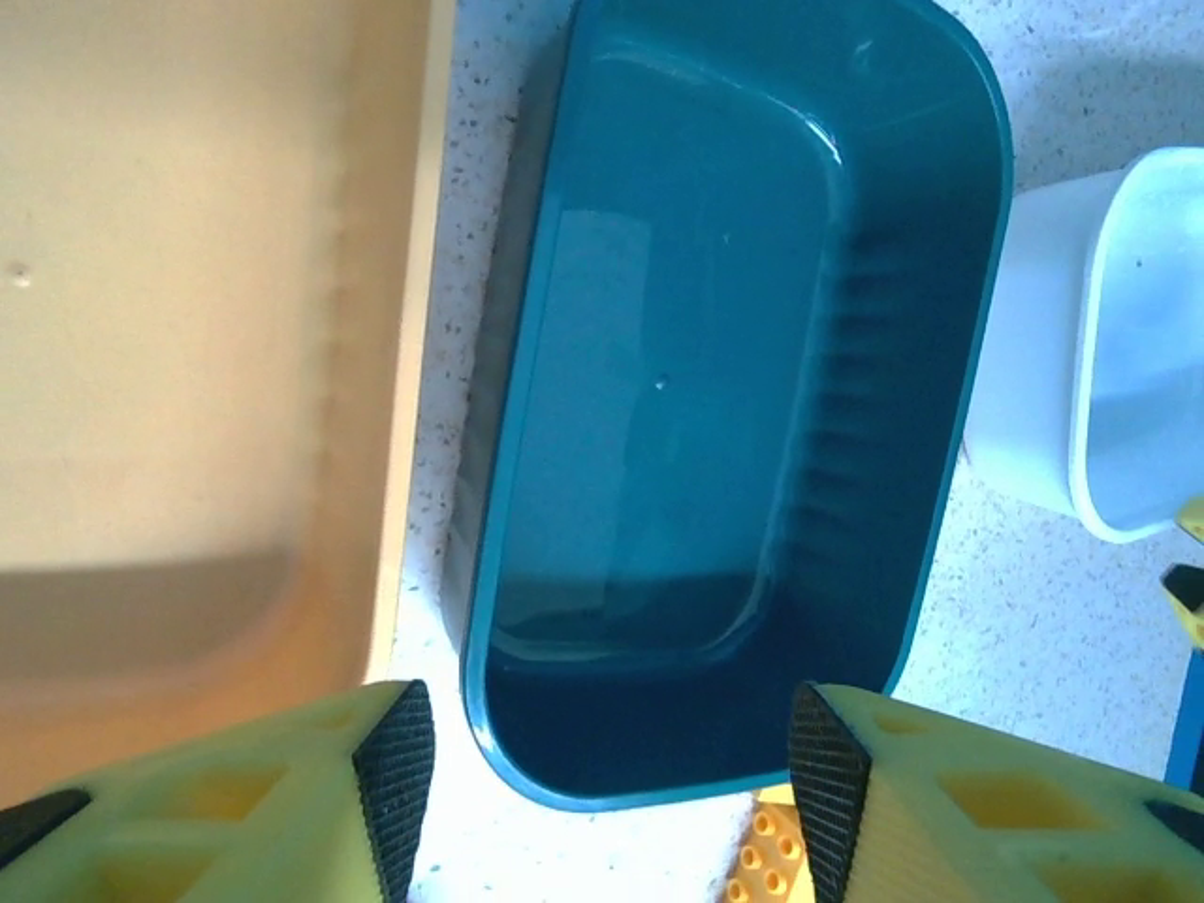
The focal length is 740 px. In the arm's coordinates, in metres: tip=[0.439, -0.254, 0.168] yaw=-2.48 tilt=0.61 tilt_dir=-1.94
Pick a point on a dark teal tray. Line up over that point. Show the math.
Dark teal tray: at (759, 192)
Spot straight below the gripper: (363, 492)
Offset right in the image ≈ 0.145 m
Offset up in the image ≈ 0.097 m
Image right, in the arm's axes = (cos(yaw), sin(yaw)) = (cos(-2.48), sin(-2.48)) = (-0.789, -0.614)
Image up, in the arm's axes = (-sin(yaw), cos(yaw)) = (0.614, -0.789)
Move = offset right × image right + offset up × image up = 0.145 × (-0.789, -0.614) + 0.097 × (0.614, -0.789) = (-0.055, -0.166) m
Target = tip + move = (0.439, -0.254) + (-0.055, -0.166) = (0.384, -0.420) m
Length of the move = √((-0.055)² + (-0.166)²) = 0.175 m
Lined up to begin with (within 0.02 m)? 0.175 ≥ 0.02, so no
